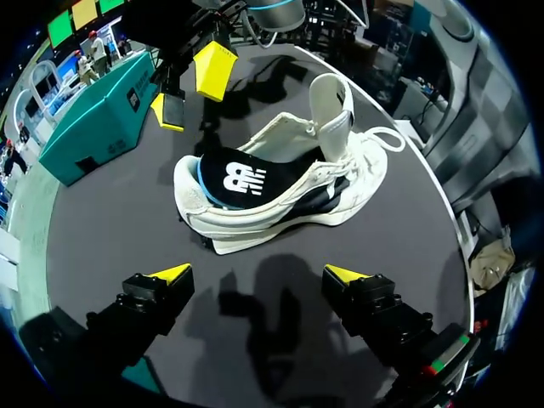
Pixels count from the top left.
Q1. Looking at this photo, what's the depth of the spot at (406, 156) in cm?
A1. 30.0 cm

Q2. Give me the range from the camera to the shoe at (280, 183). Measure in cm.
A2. 18.6 cm

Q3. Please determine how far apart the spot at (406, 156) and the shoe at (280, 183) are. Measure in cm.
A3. 32.8 cm

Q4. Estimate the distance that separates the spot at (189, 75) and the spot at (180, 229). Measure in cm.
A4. 53.7 cm

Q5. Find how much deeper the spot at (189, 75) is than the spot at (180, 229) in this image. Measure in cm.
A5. 22.3 cm

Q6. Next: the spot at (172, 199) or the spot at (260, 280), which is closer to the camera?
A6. the spot at (260, 280)

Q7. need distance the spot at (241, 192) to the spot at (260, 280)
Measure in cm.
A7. 11.4 cm

